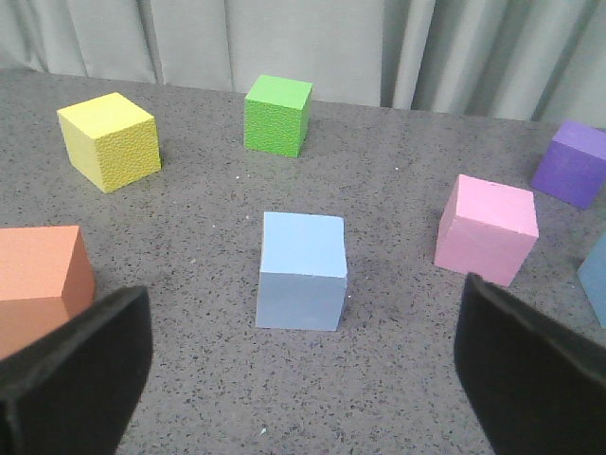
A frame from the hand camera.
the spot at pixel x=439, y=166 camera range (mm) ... 524
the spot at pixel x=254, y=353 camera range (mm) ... 323
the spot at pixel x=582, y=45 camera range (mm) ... 599
